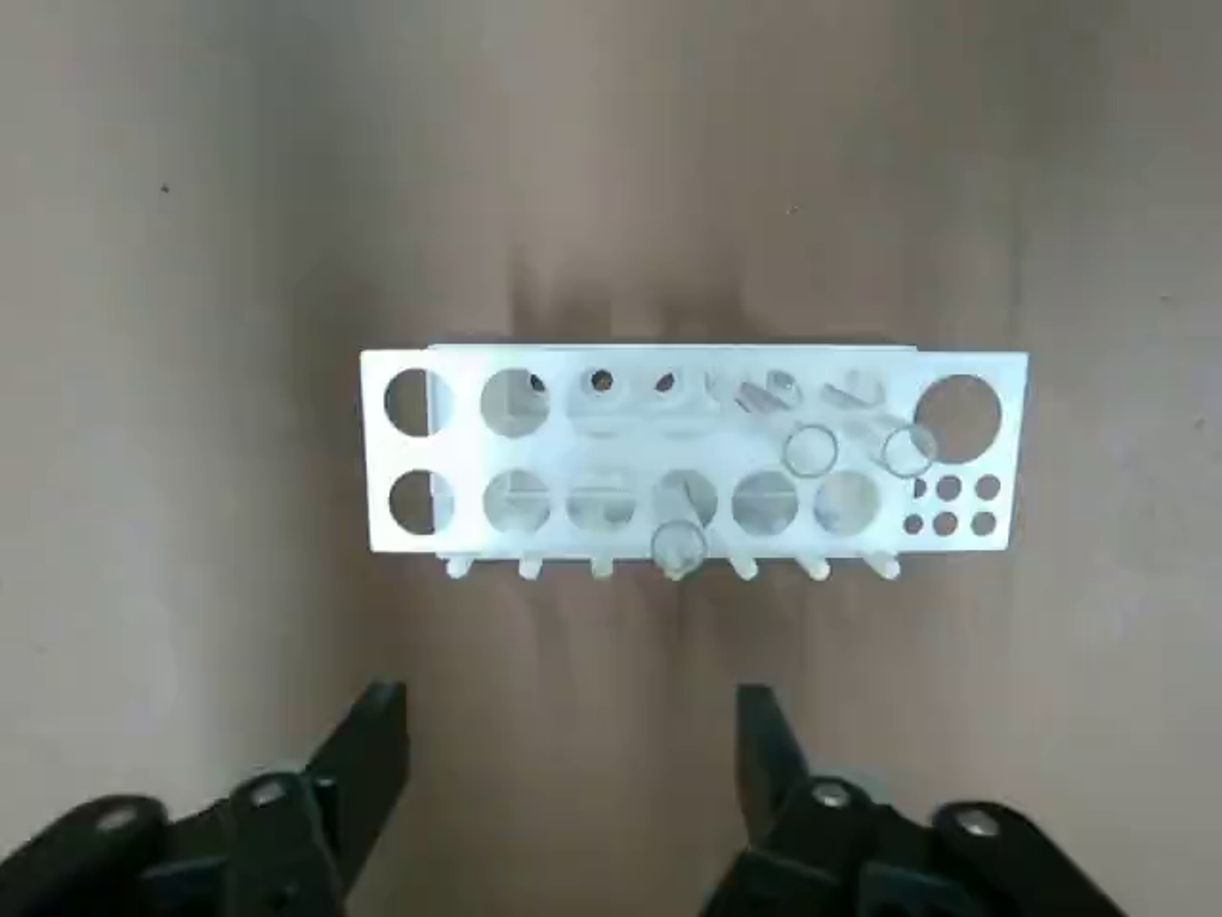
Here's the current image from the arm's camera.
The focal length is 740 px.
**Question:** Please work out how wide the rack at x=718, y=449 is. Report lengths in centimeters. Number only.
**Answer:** 7.7

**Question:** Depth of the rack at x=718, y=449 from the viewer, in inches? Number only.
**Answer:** 9.8

